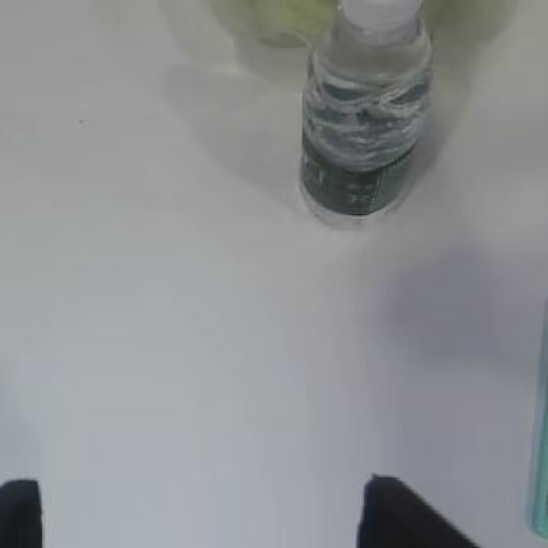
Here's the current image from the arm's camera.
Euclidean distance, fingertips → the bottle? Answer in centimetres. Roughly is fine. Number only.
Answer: 25
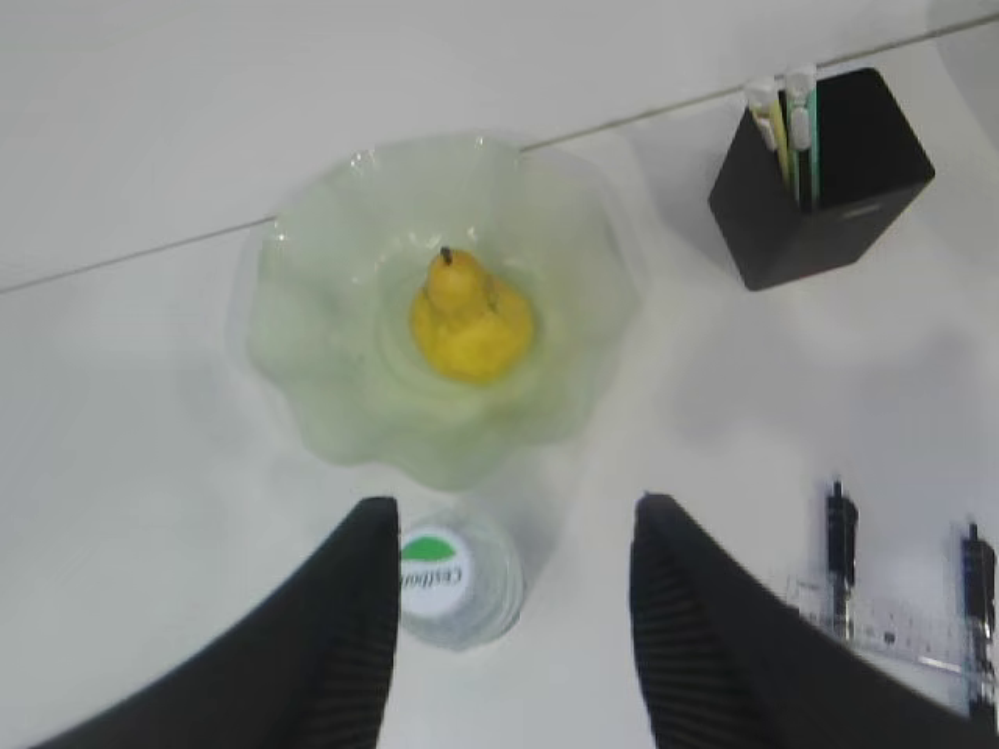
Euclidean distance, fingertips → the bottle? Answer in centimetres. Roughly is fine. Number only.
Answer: 16
